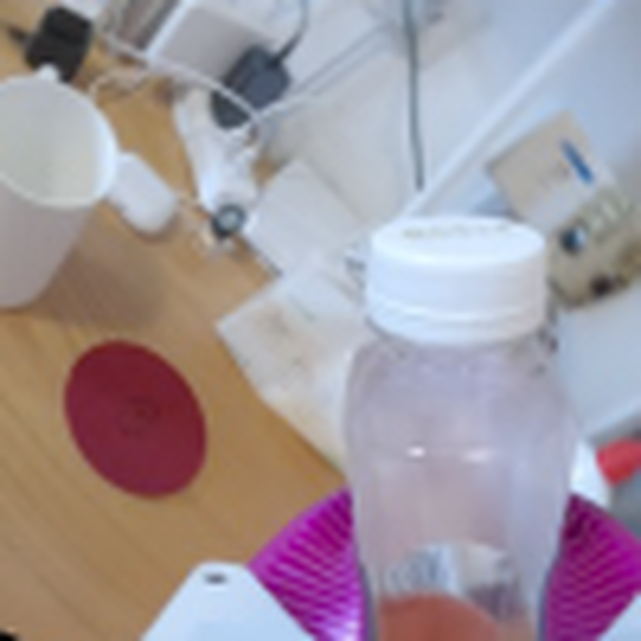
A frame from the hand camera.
The distance from the camera to point [9, 259] is 22.6 centimetres.
The distance from the camera to point [471, 67] is 42.7 centimetres.
The distance from the camera to point [157, 60] is 38.7 centimetres.
The distance from the camera to point [535, 221] is 42.1 centimetres.
The distance from the camera to point [99, 483] is 25.2 centimetres.
The distance from the camera to point [490, 99] is 43.4 centimetres.
